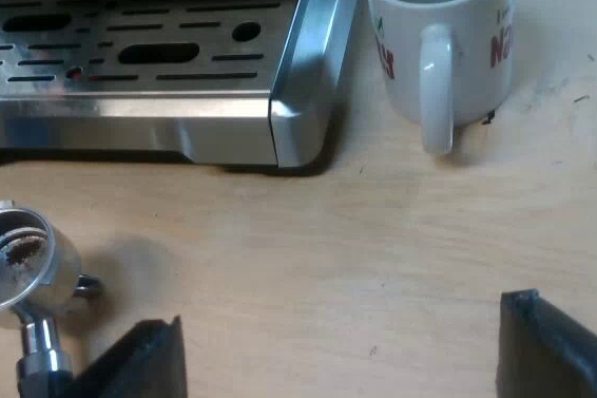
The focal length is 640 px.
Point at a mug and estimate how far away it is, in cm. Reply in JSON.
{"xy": [439, 16], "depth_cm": 33.4}
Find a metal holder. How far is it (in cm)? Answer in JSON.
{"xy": [17, 259], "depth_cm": 35.1}
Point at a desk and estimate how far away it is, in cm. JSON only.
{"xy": [402, 238], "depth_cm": 36.6}
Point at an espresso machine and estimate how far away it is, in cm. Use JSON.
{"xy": [138, 121], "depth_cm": 39.5}
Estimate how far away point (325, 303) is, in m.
0.35
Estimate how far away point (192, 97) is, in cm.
38.5
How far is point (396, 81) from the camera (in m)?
0.39
